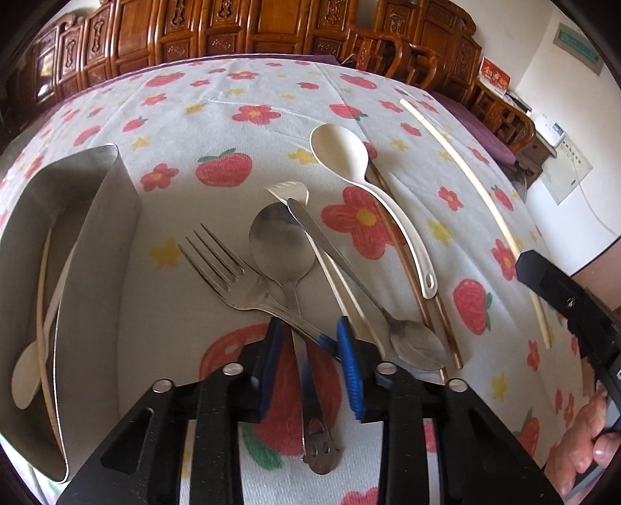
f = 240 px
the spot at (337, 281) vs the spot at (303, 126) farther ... spot at (303, 126)
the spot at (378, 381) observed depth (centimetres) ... 7
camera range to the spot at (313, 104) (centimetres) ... 27
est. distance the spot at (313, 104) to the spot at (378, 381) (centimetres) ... 32
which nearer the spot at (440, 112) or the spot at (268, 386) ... spot at (268, 386)
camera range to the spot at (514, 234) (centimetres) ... 23
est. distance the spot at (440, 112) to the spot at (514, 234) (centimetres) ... 34
